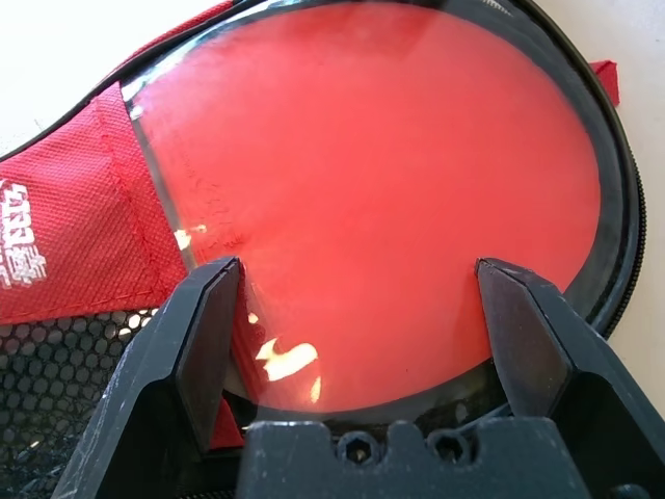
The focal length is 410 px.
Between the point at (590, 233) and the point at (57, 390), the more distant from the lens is the point at (590, 233).
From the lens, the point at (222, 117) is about 5.6 inches away.
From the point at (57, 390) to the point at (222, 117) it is 3.8 inches.
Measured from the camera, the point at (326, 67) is 6.0 inches away.
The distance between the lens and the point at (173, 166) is 5.3 inches.
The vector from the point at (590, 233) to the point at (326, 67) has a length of 4.2 inches.
